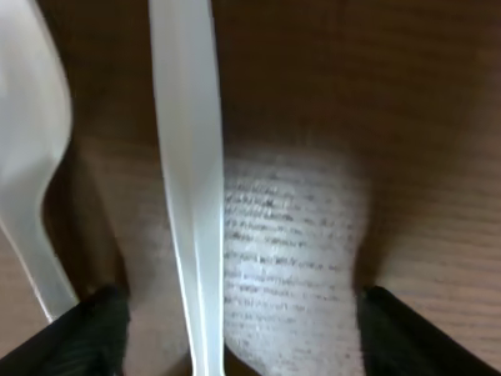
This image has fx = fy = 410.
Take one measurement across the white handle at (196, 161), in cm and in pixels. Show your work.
Actual size ≈ 1.2 cm
Endpoints: (162, 164), (221, 159)
Size in pixels = √((221 − 162)² + (164 − 159)²) = 59 px
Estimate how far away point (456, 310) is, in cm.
10.3
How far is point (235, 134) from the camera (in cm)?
7.8
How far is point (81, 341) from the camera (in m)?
0.071
